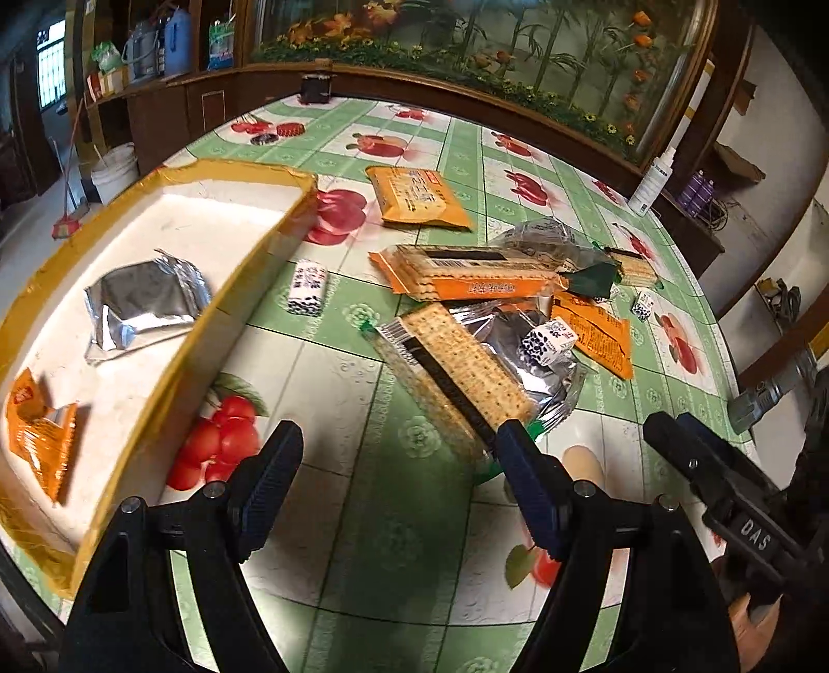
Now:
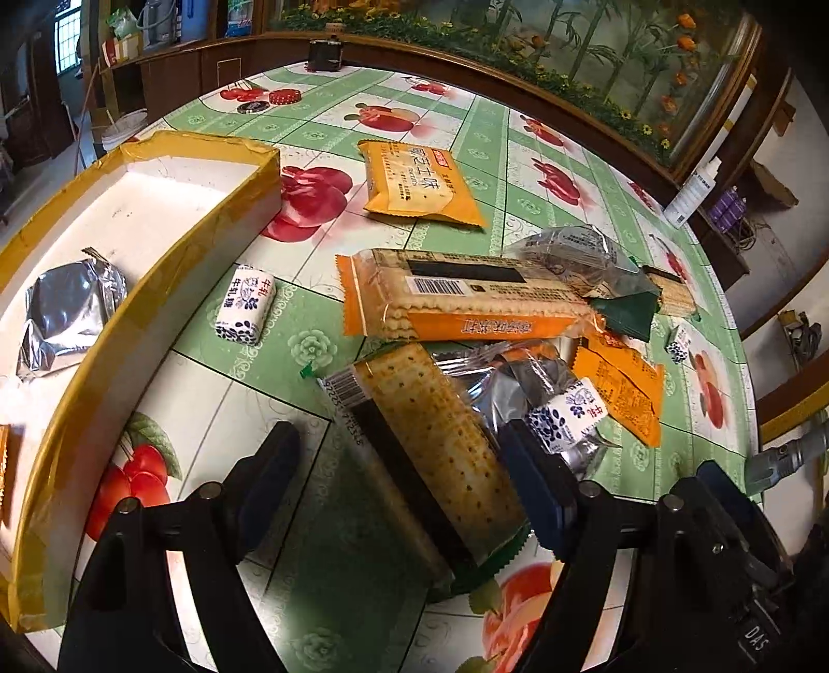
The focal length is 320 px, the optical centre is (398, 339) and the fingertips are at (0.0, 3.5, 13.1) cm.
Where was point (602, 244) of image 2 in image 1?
[562, 229]
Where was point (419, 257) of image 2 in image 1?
[430, 248]
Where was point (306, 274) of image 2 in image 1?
[346, 267]
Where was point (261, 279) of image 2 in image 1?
[318, 268]
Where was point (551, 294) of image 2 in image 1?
[526, 266]
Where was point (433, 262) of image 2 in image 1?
[441, 251]
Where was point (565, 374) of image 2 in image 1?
[544, 319]
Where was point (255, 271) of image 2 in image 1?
[312, 262]
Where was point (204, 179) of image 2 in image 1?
[246, 200]
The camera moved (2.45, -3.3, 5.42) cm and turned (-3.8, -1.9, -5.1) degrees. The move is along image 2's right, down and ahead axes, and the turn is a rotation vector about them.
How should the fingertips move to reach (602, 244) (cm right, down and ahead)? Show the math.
Same point in image 1: (562, 229)
Lens distortion: large, but it has little effect on this depth
Corrected for the turn = (562, 229) rotated by (3.8, 1.9, 5.1) degrees = (590, 219)
Parallax in y = 219 - 244 = -25 px
Pixels from centre = 219 - 339 = -120 px
Depth = (focal length * move down - pixels from centre * move ahead) / parallax = (320 * (-3.3) - (-120) * 5.42) / (-25) = (-1056 - (-650.4)) / (-25) = -405.6 / (-25) = 16.2 cm
Right of the camera ≈ 12.6 cm
Down from the camera ≈ -5.9 cm
Offset = (right, down, depth) - fingertips = (12.6, -5.9, 16.2) - (0.0, 3.5, 13.1) = (12.6, -9.4, 3.1) cm
If I closed now, would that point be between the fingertips? no
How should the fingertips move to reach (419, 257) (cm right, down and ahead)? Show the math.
Same point in image 1: (430, 248)
Lens distortion: small
Corrected for the turn = (430, 248) rotated by (3.8, 1.9, 5.1) degrees = (451, 228)
Parallax in x = 451 - 419 = 32 px
Pixels from centre = 451 - 398 = 53 px
Depth = (focal length * move right - pixels from centre * move ahead) / parallax = (320 * 2.45 - 53 * 5.42) / 32 = (784 - 287.26) / 32 = 496.74 / 32 = 15.5 cm
Right of the camera ≈ 1.1 cm
Down from the camera ≈ -4.1 cm
Offset = (right, down, depth) - fingertips = (1.1, -4.1, 15.5) - (0.0, 3.5, 13.1) = (1.1, -7.6, 2.4) cm
If I closed now, would that point be between the fingertips? no
